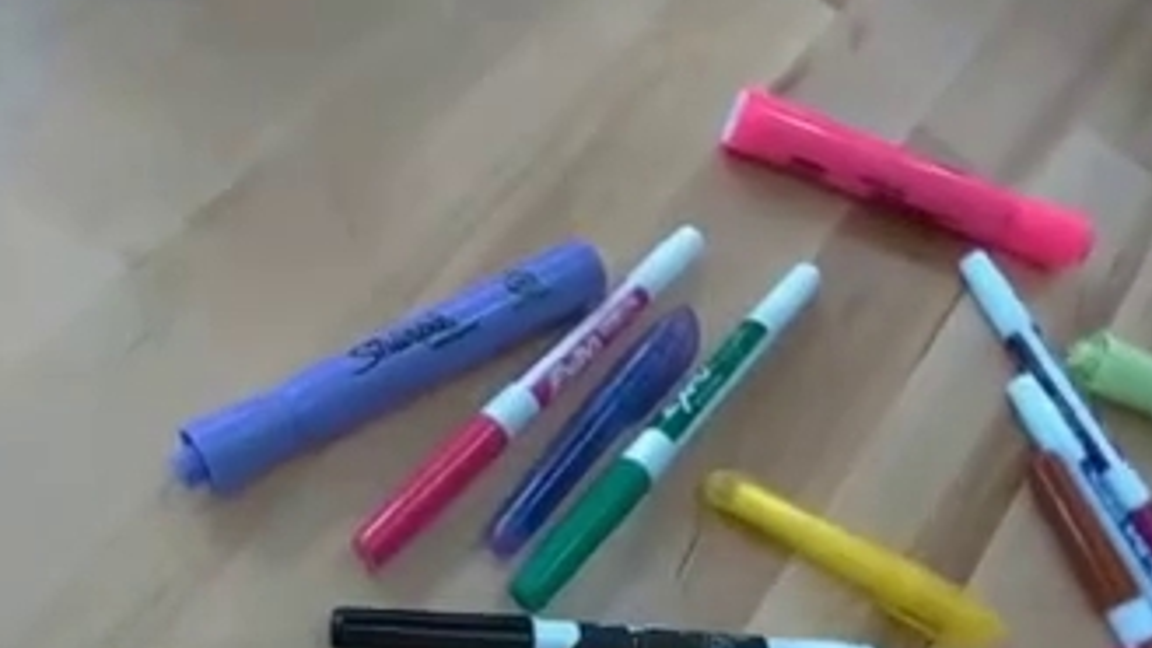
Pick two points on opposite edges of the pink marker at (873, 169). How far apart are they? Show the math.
Physical size ≈ 12.1 cm
Endpoints: (729, 115), (1090, 250)
Size in pixels = √((1090 - 729)² + (250 - 115)²) = 385 px
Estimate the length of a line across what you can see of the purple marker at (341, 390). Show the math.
Physical size ≈ 12.1 cm
Endpoints: (178, 473), (601, 261)
Size in pixels = √((601 - 178)² + (473 - 261)²) = 473 px
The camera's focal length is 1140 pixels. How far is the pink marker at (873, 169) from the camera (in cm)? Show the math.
Depth = focal length × physical size / size in pixels = 1140 × 12.1 / 385 = 35.8 cm
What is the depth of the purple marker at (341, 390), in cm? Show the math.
Depth = focal length × physical size / size in pixels = 1140 × 12.1 / 473 = 29.2 cm
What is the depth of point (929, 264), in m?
0.350
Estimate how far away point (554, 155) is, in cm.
33.1
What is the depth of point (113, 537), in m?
0.261
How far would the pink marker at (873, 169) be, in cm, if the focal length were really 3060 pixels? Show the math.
Depth = focal length × physical size / size in pixels = 3060 × 12.1 / 385 = 96.2 cm
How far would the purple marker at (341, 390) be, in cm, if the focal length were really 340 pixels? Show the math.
Depth = focal length × physical size / size in pixels = 340 × 12.1 / 473 = 8.7 cm
